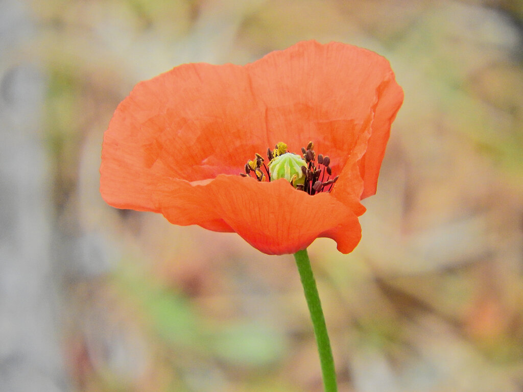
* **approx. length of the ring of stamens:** 0.014 m
